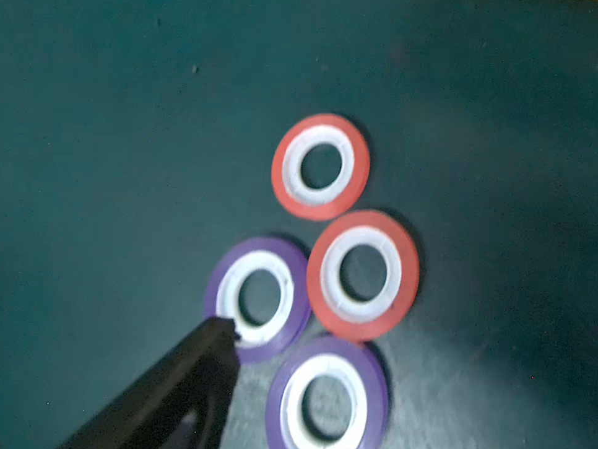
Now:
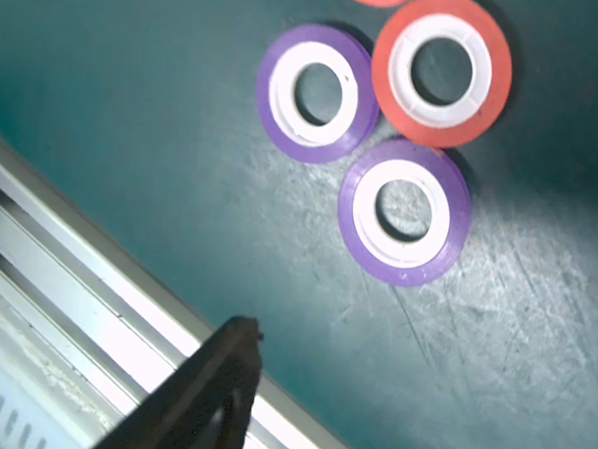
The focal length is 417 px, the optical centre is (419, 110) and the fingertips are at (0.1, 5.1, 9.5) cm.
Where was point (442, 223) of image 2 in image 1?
[360, 419]
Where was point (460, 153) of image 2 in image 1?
[377, 346]
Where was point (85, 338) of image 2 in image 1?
out of view
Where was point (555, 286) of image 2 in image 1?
out of view
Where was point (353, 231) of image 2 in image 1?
[279, 435]
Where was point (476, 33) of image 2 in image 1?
[390, 240]
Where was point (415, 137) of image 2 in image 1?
[339, 332]
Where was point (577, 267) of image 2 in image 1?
out of view
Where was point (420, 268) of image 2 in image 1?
out of view
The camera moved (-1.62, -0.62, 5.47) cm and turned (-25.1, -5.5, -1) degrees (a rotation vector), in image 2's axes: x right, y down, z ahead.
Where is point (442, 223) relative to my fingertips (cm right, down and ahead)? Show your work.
Same point in image 1: (360, 419)
Lens distortion: small
Corrected for the turn = (360, 419) rotated by (25.1, 5.5, 1) degrees = (405, 192)
Parallax in x = 405 - 442 = -37 px
Pixels from centre = 405 - 419 = -14 px
Depth = (focal length * move right - pixels from centre * move ahead) / parallax = (417 * (-1.62) - (-14) * 5.47) / (-37) = (-675.54 - (-76.58)) / (-37) = -598.96 / (-37) = 16.2 cm
Right of the camera: about 0.9 cm
Down from the camera: about 4.1 cm
From the fingertips = (right, down, depth) - fingertips = (0.9, 4.1, 16.2) - (0.1, 5.1, 9.5) = (0.8, -1.0, 6.7) cm
If I closed now, would that point be between the fingertips? no
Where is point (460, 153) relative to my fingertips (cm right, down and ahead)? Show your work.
Same point in image 1: (377, 346)
Lens distortion: small
Corrected for the turn = (377, 346) rotated by (25.1, 5.5, 1) degrees = (418, 141)
Parallax in x = 418 - 460 = -42 px
Pixels from centre = 418 - 419 = -1 px
Depth = (focal length * move right - pixels from centre * move ahead) / parallax = (417 * (-1.62) - (-1) * 5.47) / (-42) = (-675.54 - (-5.47)) / (-42) = -670.07 / (-42) = 16.0 cm
Right of the camera = (x - centre x) * depth / focal length = (460 - 419) * 16.0 / 417 = 1.6 cm
Down from the camera = (y - centre y) * depth / focal length = (153 - 110) * 16.0 / 417 = 1.6 cm
From the fingertips = (right, down, depth) - fingertips = (1.6, 1.6, 16.0) - (0.1, 5.1, 9.5) = (1.5, -3.5, 6.5) cm
If I closed now, would that point be between the fingertips? no
